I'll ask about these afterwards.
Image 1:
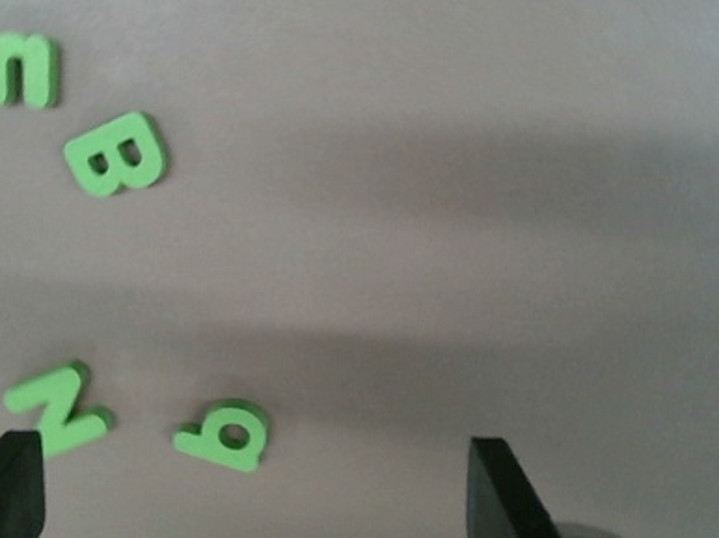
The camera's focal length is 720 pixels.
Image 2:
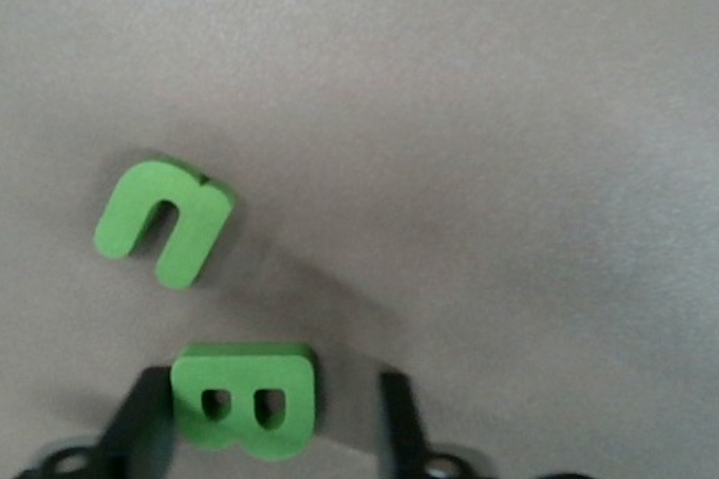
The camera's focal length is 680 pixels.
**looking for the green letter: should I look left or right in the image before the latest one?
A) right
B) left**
B)

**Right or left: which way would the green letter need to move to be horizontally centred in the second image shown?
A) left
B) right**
B)

